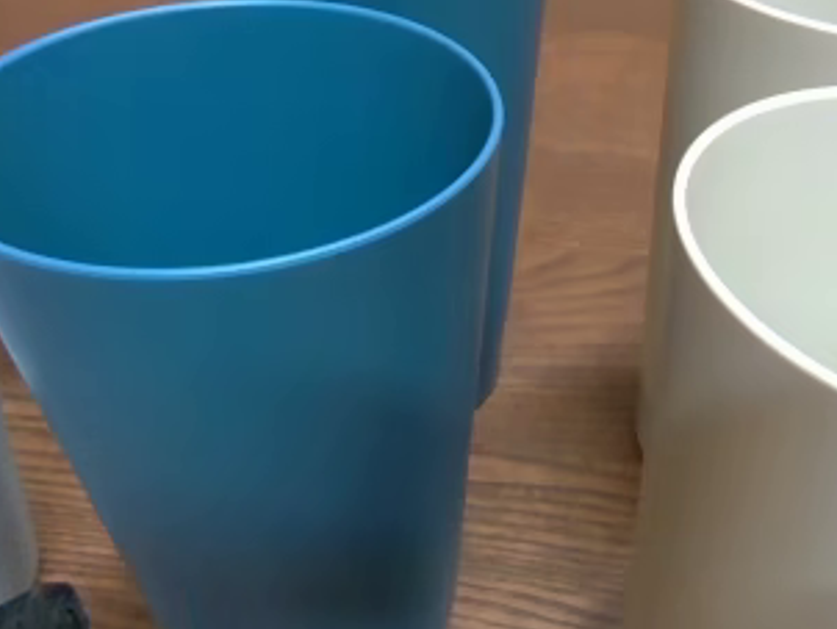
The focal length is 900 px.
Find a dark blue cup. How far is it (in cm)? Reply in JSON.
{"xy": [206, 170], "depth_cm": 18.6}
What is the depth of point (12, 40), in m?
0.539
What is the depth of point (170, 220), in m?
0.187
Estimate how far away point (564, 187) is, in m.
0.441
